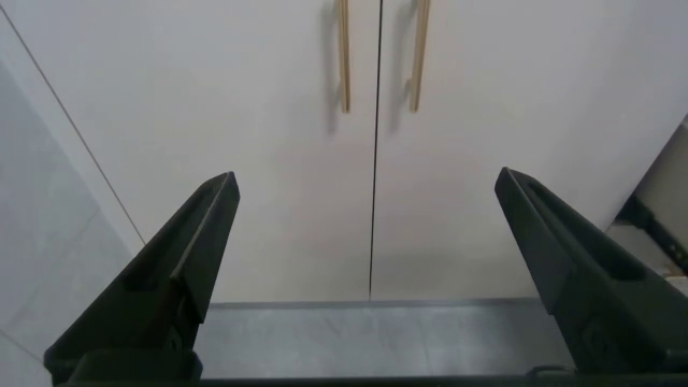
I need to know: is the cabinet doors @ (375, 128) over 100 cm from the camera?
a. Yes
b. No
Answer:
b
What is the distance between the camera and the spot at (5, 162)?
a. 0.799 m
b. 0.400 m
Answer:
b
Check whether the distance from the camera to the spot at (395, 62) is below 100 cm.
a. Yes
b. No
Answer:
a
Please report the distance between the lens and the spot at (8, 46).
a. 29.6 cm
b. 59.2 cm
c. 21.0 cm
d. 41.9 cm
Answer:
d
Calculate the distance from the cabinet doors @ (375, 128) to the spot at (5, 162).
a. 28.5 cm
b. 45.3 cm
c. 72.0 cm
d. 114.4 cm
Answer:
b
